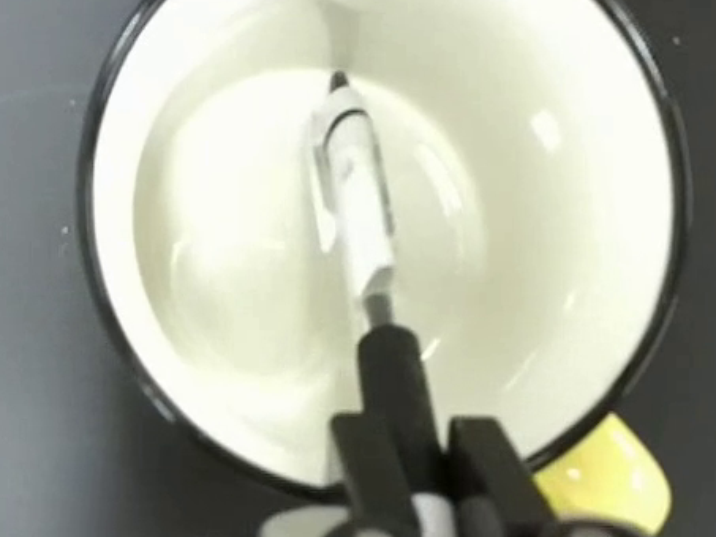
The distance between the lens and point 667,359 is 283 mm.
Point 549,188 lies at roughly 206 mm from the camera.
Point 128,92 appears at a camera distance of 176 mm.
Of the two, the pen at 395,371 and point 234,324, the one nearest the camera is the pen at 395,371.
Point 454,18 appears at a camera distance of 200 mm.
